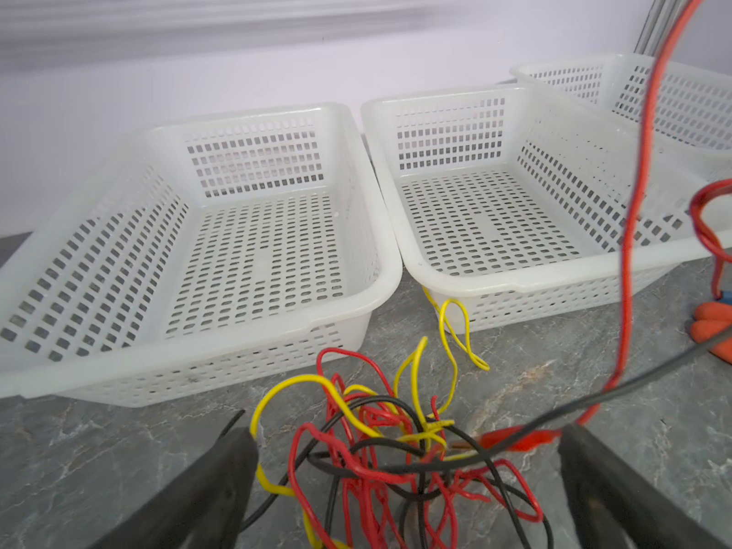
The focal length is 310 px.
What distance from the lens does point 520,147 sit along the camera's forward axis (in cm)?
44.1

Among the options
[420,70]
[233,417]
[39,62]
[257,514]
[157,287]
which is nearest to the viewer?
[257,514]

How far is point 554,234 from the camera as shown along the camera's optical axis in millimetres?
347

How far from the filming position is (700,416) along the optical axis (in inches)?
8.12

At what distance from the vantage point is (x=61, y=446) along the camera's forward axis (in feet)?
0.865

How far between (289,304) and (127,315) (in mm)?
136

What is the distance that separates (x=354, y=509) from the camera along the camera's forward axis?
205 mm

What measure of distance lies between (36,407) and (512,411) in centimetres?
38.7

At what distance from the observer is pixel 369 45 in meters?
0.464

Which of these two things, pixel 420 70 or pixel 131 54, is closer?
pixel 131 54

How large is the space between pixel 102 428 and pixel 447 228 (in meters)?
0.367

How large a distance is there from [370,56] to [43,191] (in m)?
0.494

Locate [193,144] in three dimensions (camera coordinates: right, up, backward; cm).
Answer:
(-21.8, 15.7, -42.5)

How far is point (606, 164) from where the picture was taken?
30.3 cm

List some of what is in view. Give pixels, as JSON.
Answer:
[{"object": "cables", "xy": [369, 421]}]

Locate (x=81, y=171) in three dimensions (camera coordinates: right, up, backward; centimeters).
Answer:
(-39.0, 13.4, -47.6)

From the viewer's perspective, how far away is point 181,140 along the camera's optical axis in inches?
16.58

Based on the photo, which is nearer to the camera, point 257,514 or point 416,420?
point 416,420
